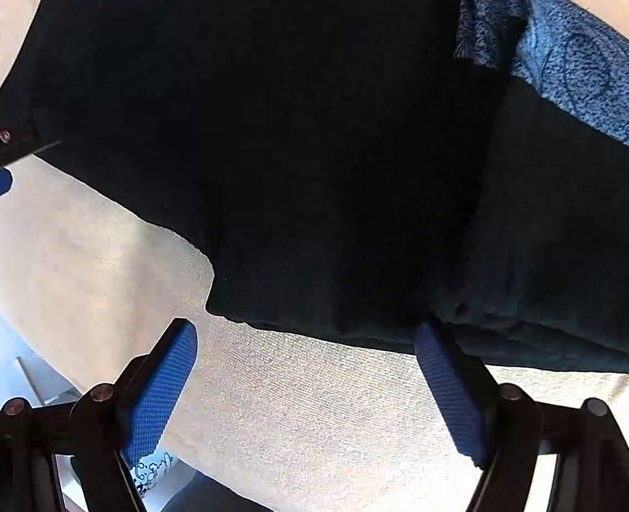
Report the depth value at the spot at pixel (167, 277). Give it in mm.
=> Roughly 194 mm from the viewpoint.
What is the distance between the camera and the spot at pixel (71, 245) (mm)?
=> I'd estimate 209 mm.
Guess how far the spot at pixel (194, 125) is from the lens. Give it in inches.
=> It's 5.9 in away.
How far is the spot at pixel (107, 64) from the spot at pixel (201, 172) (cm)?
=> approx 11.3 cm
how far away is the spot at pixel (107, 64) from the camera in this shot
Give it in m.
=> 0.160 m or so.
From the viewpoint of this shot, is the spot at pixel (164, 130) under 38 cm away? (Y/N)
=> Y
